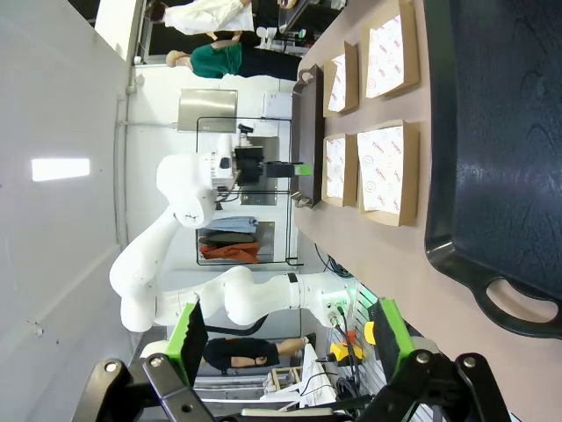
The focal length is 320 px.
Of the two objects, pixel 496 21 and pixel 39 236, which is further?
pixel 39 236

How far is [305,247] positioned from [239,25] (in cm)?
265.4

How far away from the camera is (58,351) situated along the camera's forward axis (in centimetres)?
213.8

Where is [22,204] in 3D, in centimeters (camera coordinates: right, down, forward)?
(-195.6, -10.3, 179.7)

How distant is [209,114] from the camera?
415.4cm

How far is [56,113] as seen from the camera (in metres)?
2.170

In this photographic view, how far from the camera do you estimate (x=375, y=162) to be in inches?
19.12

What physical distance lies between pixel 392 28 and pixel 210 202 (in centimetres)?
51.6

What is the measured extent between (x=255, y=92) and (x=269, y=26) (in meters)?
2.050

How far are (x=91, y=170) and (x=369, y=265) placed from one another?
3.363 meters

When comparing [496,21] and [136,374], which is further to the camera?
[496,21]

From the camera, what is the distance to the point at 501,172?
250mm

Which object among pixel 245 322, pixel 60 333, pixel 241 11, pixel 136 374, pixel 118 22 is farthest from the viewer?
pixel 118 22

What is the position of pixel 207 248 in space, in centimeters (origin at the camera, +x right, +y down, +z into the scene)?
(-98.9, 38.3, 397.4)

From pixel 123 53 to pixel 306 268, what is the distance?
366.9cm

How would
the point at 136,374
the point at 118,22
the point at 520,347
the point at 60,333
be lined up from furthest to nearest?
1. the point at 118,22
2. the point at 60,333
3. the point at 520,347
4. the point at 136,374

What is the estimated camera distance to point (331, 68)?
2.221 feet

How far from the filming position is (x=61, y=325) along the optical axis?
7.474ft

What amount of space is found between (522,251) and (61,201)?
10.204ft

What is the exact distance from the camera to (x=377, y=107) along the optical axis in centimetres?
50.9

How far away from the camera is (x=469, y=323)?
29.2 centimetres

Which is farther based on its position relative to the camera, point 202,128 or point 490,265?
point 202,128

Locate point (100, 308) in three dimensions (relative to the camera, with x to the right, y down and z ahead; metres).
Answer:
(-2.120, 1.030, 3.139)
